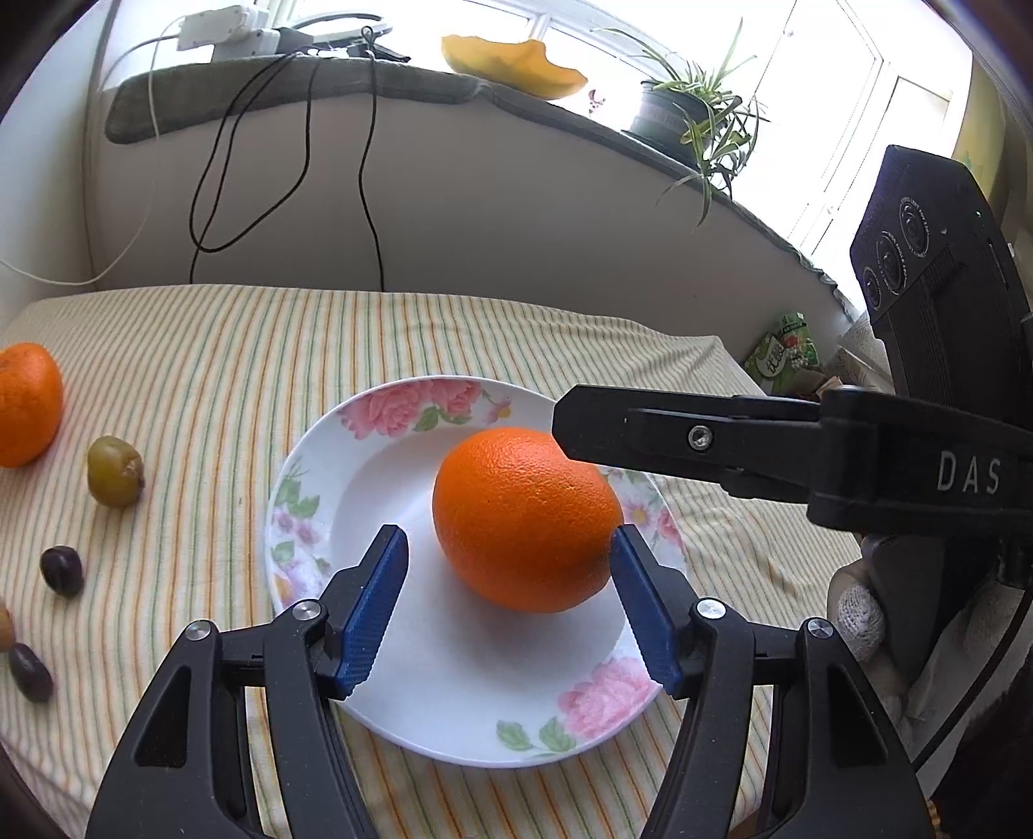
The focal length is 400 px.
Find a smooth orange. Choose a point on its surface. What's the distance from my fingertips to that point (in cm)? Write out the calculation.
Where the fingertips would meet: at (508, 531), depth ≈ 13.1 cm
Smooth orange: at (525, 519), depth ≈ 11.6 cm
Forward = object depth - fingertip depth = 11.6 - 13.1 = -1.5 cm
Right of the fingertips ≈ 0.5 cm
Down from the fingertips ≈ -0.8 cm
Total distance = √(forward² + right² + down²) = √((-1.5)² + 0.5² + (-0.8)²) = 1.8 cm
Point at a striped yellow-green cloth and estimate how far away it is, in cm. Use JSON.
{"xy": [213, 380], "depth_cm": 18.4}
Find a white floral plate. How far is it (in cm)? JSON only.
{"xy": [471, 683], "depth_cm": 12.0}
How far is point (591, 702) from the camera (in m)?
0.115
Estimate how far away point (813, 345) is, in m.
0.655
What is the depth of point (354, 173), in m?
0.320
